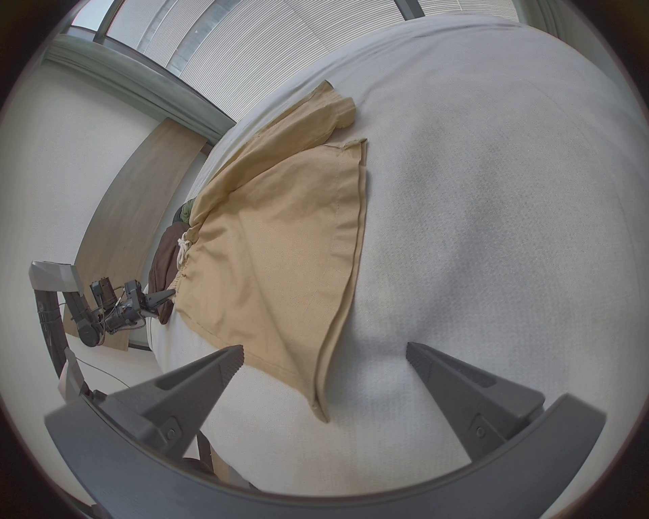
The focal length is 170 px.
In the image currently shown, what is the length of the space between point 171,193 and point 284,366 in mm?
1255

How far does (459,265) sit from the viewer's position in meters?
0.081

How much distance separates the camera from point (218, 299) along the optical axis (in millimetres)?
211

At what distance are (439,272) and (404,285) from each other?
2.2cm

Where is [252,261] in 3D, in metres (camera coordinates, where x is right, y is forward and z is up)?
(-0.074, 0.177, -0.001)

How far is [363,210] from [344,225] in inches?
0.73

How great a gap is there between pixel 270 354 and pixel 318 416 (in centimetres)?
6.5

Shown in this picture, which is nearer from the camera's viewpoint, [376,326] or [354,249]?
[376,326]

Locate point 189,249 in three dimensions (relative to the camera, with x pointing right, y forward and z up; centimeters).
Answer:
(-29.6, 32.9, 2.2)

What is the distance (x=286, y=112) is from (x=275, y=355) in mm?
431

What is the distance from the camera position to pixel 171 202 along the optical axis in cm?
85.3

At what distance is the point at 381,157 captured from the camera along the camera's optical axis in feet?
0.440

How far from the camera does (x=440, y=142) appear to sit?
0.338 feet

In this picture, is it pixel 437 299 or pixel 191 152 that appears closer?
pixel 437 299

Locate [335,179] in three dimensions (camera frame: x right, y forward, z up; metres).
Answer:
(0.011, 0.142, 0.069)

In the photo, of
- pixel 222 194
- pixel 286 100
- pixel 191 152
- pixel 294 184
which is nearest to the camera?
pixel 294 184

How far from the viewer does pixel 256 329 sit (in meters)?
0.156

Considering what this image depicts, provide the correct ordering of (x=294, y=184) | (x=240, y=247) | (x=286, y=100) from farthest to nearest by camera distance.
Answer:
(x=286, y=100), (x=240, y=247), (x=294, y=184)

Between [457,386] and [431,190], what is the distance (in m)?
0.111

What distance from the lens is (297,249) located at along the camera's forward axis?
15.1 centimetres

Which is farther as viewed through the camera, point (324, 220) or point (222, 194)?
point (222, 194)

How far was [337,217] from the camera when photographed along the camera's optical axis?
0.449ft

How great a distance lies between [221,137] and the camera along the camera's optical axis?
3.474 ft
